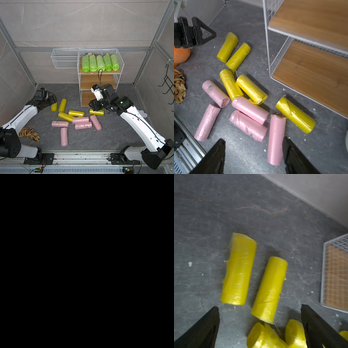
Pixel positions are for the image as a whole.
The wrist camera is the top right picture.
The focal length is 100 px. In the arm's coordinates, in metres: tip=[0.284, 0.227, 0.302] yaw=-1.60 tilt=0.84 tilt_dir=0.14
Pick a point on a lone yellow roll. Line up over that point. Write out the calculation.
Lone yellow roll: pixel (295, 115)
Where the gripper would land: (270, 130)
Offset right in the picture ≈ 0.085 m
Offset up in the picture ≈ 0.044 m
Picture right, in the arm's axes = (cos(yaw), sin(yaw)) = (cos(-1.60), sin(-1.60)) = (-0.029, -1.000)
Picture up, in the arm's axes = (-sin(yaw), cos(yaw)) = (1.000, -0.029)
Move = offset right × picture right + offset up × picture up = 0.085 × (-0.029, -1.000) + 0.044 × (1.000, -0.029) = (0.042, -0.086) m
New position = tip + move = (0.284, 0.227) + (0.042, -0.086) = (0.326, 0.141) m
Distance to move = √(0.042² + (-0.086)²) = 0.096 m
Lined up to begin with (within 0.02 m)? 0.096 ≥ 0.02, so no
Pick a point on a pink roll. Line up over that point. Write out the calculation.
Pink roll: pixel (276, 138)
Where the gripper would land: (270, 130)
Offset right in the picture ≈ 0.021 m
Offset up in the picture ≈ -0.020 m
Picture right, in the arm's axes = (cos(yaw), sin(yaw)) = (cos(-1.60), sin(-1.60)) = (-0.029, -1.000)
Picture up, in the arm's axes = (-sin(yaw), cos(yaw)) = (1.000, -0.029)
Move = offset right × picture right + offset up × picture up = 0.021 × (-0.029, -1.000) + (-0.020) × (1.000, -0.029) = (-0.021, -0.020) m
New position = tip + move = (0.284, 0.227) + (-0.021, -0.020) = (0.263, 0.207) m
Distance to move = √((-0.021)² + (-0.020)²) = 0.029 m
Lined up to begin with (within 0.02 m)? 0.029 ≥ 0.02, so no
